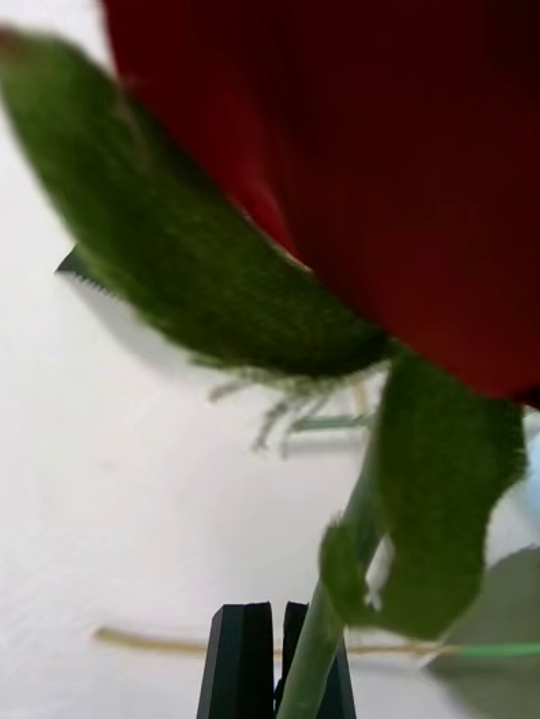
How far back from the lens is point [149, 701]? Answer in inches. Answer: Along the camera's viewing axis, point [149, 701] is 8.7 in out.
Can you measure point [77, 440] to point [425, 665]? Answer in inches. Answer: The distance separating point [77, 440] and point [425, 665] is roughly 7.5 in.
Give me the range from the camera to point [294, 395]. Answer in inches. Answer: The z-distance from the camera to point [294, 395] is 10.7 in.
Camera distance of point [77, 440]? Answer in inches. Answer: Point [77, 440] appears at a camera distance of 9.6 in.
